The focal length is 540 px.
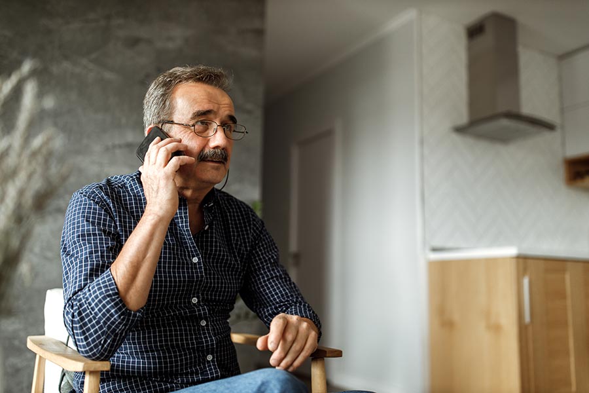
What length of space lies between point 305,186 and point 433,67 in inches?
65.3

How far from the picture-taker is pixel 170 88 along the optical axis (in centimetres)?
147

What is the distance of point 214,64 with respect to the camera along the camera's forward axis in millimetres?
3102

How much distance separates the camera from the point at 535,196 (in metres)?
3.97

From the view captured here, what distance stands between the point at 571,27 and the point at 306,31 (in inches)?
73.9

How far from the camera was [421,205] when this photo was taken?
3.46 m

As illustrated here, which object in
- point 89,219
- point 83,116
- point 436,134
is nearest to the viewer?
point 89,219

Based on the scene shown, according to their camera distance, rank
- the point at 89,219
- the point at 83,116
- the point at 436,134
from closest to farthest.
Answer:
1. the point at 89,219
2. the point at 83,116
3. the point at 436,134

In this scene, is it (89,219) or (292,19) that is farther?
(292,19)

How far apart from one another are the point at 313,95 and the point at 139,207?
3.56 metres

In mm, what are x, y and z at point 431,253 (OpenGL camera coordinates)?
(862, -356, -3395)

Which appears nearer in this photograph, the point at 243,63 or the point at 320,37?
the point at 243,63

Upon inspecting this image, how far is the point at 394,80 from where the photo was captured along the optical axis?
12.5ft

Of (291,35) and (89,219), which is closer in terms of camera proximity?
(89,219)

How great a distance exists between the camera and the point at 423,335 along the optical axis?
338 cm

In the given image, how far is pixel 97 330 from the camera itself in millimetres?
1083

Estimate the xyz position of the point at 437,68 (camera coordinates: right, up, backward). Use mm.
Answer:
(970, 867, -3660)

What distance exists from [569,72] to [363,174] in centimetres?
184

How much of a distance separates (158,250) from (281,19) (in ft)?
9.78

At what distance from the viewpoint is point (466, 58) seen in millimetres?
3799

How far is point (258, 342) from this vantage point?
1168mm

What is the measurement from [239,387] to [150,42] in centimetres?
238

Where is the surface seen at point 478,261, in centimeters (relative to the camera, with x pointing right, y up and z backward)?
(104, -37, -306)
